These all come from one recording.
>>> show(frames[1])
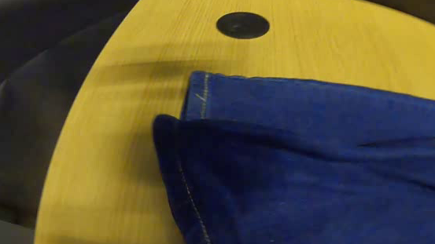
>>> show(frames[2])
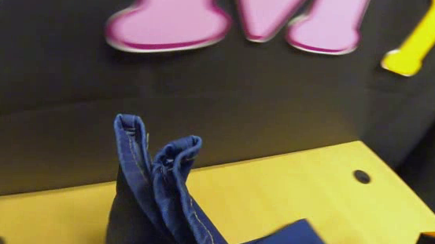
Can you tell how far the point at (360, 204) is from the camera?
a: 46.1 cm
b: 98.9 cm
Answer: a: 46.1 cm
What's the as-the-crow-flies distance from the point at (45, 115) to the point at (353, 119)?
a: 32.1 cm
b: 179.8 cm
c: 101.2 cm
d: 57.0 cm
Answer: d: 57.0 cm
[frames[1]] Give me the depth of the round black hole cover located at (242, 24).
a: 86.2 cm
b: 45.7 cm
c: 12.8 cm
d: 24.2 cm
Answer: d: 24.2 cm
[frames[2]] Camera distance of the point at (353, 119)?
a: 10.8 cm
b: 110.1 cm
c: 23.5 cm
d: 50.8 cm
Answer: d: 50.8 cm
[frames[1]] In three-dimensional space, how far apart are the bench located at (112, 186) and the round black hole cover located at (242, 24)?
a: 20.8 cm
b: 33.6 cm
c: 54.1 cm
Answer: a: 20.8 cm
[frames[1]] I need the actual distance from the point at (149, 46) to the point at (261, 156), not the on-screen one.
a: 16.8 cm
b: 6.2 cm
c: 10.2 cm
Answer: a: 16.8 cm
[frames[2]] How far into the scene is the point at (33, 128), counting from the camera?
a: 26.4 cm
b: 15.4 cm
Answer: a: 26.4 cm
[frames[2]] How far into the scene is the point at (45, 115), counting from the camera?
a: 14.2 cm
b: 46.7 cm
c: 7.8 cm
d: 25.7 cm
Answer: d: 25.7 cm
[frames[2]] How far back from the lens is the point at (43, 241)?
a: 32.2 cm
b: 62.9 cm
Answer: a: 32.2 cm
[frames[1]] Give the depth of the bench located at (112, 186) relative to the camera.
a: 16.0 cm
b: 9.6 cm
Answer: a: 16.0 cm
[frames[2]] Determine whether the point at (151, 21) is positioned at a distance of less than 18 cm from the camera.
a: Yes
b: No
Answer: b: No
